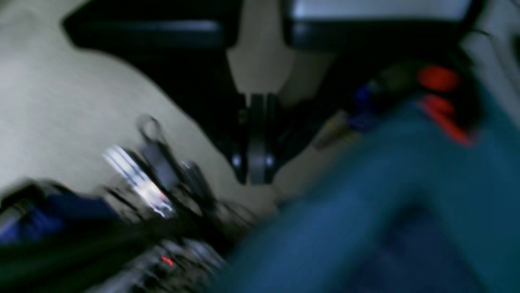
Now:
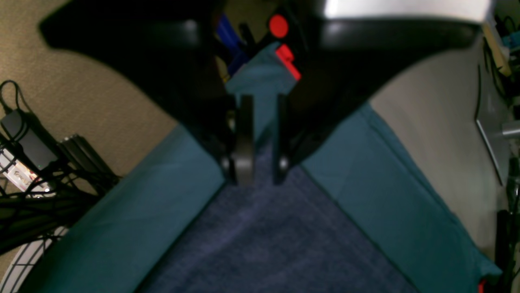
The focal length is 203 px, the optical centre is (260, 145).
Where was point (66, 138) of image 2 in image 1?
[187, 165]
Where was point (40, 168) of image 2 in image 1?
[167, 189]
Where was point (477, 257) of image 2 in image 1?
out of view
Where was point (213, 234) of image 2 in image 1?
out of view
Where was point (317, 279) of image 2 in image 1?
out of view
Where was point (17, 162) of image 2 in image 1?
[151, 183]
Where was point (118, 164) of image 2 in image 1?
[219, 190]
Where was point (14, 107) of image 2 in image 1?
[153, 139]
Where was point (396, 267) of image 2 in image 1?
out of view
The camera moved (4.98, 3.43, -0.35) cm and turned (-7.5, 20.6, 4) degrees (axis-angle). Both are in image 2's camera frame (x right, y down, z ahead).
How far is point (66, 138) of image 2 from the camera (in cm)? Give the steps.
Match in image 1: (187, 165)
Lens distortion: too large to triangulate
Depth: about 71.6 cm
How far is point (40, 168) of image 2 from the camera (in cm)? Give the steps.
Match in image 1: (167, 189)
Lens distortion: too large to triangulate
Depth: about 60.8 cm
